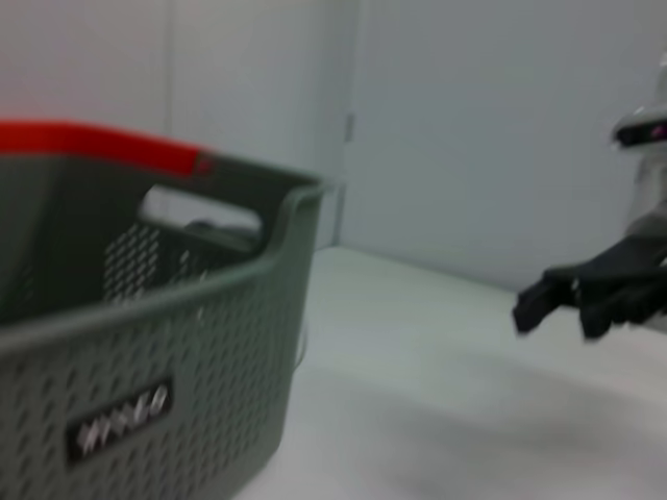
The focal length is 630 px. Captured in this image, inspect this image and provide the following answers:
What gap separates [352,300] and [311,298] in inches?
2.05

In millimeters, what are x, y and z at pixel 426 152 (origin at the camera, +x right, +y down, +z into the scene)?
(141, -144, 900)

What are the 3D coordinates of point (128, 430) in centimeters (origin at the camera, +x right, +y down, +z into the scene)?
(-8.5, 7.6, 27.4)

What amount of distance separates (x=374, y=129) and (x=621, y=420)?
526 mm

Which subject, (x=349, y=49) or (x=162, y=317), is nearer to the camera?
(x=162, y=317)

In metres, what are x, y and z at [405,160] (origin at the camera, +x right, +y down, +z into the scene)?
(0.114, -0.135, 0.916)

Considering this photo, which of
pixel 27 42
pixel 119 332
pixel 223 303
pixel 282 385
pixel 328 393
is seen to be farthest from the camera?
pixel 328 393

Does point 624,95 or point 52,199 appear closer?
point 52,199

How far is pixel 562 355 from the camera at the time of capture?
683 mm

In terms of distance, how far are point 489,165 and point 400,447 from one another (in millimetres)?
507

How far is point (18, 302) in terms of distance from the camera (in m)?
0.493

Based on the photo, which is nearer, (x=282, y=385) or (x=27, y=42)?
(x=282, y=385)

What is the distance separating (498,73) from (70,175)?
0.574 metres

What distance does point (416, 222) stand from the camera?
930 millimetres

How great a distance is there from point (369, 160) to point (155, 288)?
0.516 m

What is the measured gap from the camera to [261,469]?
41.9 cm

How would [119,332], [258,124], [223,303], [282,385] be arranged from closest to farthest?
[119,332], [223,303], [282,385], [258,124]

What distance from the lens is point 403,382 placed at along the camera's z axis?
1.869ft

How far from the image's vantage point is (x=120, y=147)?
484 mm

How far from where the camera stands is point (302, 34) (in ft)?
2.537

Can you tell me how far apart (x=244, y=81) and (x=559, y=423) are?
0.463 meters

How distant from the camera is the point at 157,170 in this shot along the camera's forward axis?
47.5cm

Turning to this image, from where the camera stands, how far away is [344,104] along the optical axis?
0.912 m
